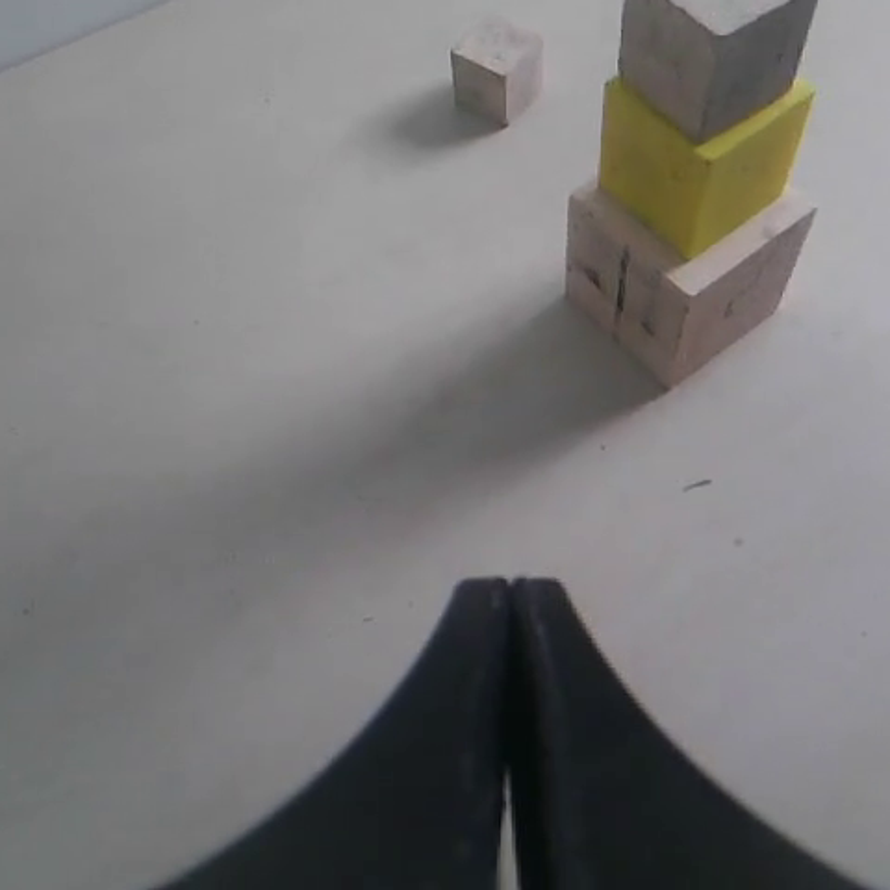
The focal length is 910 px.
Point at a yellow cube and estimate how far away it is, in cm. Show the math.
Location: (694, 193)
Edges: (601, 168), (790, 170)
Size in pixels = √((790 - 601)² + (170 - 168)²) = 189 px
Actual size ≈ 8.1 cm
Distance = focal length · actual size / size in pixels = 910 · 8.1 / 189 = 39.0 cm
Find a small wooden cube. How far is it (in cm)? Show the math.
Location: (497, 63)
Edges: (453, 49), (540, 90)
Size in pixels = √((540 - 453)² + (90 - 49)²) = 96 px
Actual size ≈ 5.9 cm
Distance = focal length · actual size / size in pixels = 910 · 5.9 / 96 = 55.9 cm
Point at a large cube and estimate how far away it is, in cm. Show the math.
Location: (707, 63)
Edges: (622, 71), (796, 71)
Size in pixels = 796 - 622 = 174 px
Actual size ≈ 6.6 cm
Distance = focal length · actual size / size in pixels = 910 · 6.6 / 174 = 34.5 cm
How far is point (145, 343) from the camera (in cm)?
47.9
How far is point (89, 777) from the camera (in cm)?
37.2
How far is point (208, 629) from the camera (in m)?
0.401
